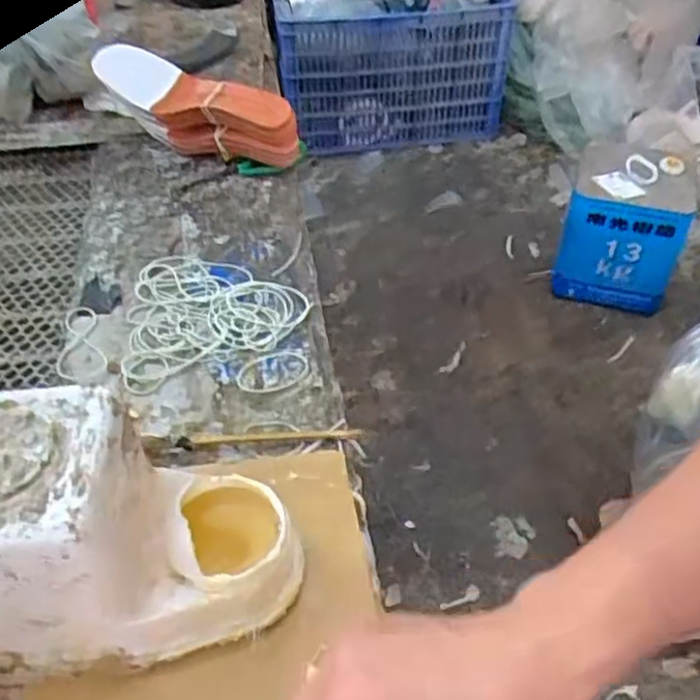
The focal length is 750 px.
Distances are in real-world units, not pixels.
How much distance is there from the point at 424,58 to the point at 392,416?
105.8 centimetres

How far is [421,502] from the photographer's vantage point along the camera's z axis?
4.572 feet

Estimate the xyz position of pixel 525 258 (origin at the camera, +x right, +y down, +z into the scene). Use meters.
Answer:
(0.462, -0.241, 1.963)

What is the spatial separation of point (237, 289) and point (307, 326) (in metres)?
0.082

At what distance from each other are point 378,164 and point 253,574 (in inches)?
77.16

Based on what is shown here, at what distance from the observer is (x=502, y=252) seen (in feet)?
6.444

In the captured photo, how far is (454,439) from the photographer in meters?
1.513

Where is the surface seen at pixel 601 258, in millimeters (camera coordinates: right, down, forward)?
(574, -210, 1706)

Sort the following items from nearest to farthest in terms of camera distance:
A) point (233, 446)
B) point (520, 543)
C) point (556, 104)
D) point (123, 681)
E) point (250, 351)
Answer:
point (123, 681) < point (233, 446) < point (250, 351) < point (520, 543) < point (556, 104)

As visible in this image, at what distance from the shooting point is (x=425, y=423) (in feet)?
4.970

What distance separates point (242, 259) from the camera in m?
0.760

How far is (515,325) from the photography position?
1760mm

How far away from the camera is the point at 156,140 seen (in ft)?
2.893

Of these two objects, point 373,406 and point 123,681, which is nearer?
point 123,681

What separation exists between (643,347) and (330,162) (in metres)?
0.995

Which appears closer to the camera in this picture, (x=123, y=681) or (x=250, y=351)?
(x=123, y=681)

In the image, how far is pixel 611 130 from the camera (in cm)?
222.2

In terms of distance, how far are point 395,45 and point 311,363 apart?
1.543 meters

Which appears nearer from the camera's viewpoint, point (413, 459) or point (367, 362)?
point (413, 459)

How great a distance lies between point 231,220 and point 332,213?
1376mm

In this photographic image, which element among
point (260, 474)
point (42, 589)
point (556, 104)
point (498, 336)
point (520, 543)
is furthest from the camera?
point (556, 104)

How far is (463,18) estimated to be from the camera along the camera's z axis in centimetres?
196.5

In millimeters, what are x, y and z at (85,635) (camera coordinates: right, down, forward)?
(-137, 148, 387)
